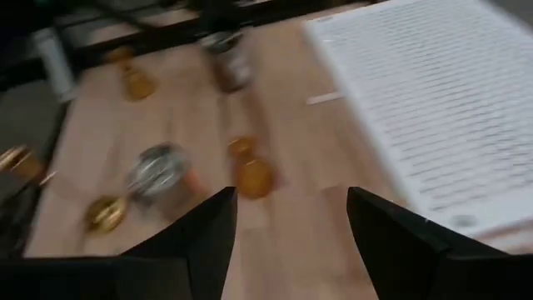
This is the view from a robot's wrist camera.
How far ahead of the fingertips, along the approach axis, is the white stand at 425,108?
168 millimeters

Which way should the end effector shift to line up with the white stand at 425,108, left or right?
Right

